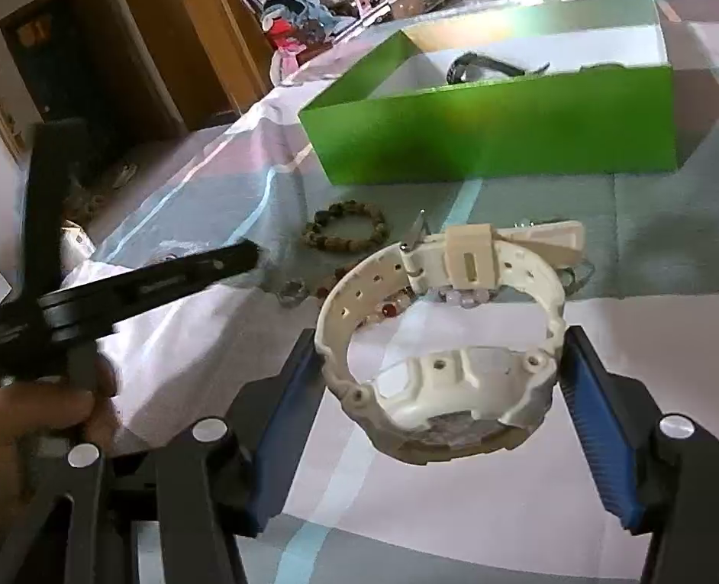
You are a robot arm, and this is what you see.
[request] camera to the spot at pixel (282, 19) distance pls
Report lengths in centimeters. Reply in plain English.
[reply] The distance from the camera to the spot at pixel (282, 19) comes out to 278.6cm.
[request] How much farther away does the spot at pixel (159, 142) sit than the spot at pixel (443, 475) (centimeters)? Reply in plain English.
[reply] Along the optical axis, the spot at pixel (159, 142) is offset behind the spot at pixel (443, 475) by 410.8cm.
[request] Depth-wise, the spot at pixel (506, 303) or the spot at pixel (659, 436): which comes first? Reply in plain English.
[reply] Of the spot at pixel (506, 303) and the spot at pixel (659, 436), the camera is closer to the spot at pixel (659, 436).
